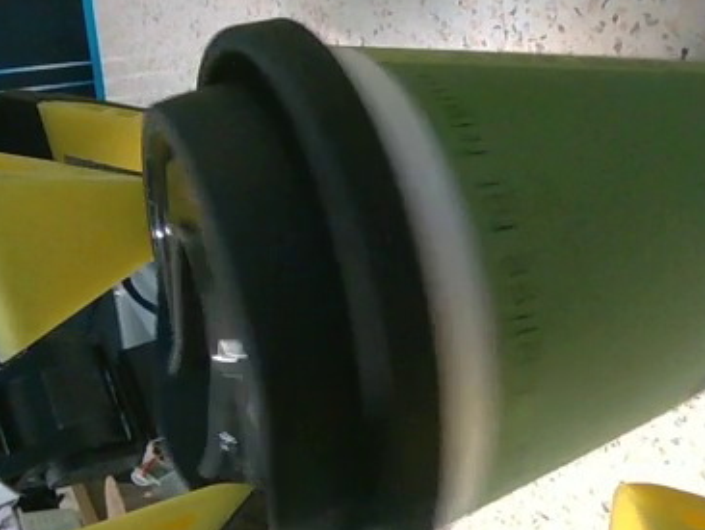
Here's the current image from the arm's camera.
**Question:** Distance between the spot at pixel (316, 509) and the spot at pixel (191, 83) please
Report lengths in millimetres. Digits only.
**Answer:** 409

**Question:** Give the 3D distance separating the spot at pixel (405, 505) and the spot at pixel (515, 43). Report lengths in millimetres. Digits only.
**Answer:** 164

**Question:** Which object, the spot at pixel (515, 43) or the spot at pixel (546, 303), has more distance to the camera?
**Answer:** spot at pixel (515, 43)

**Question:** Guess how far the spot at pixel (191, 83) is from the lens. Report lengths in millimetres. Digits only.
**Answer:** 468

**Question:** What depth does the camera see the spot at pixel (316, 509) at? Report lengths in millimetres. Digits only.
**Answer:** 96

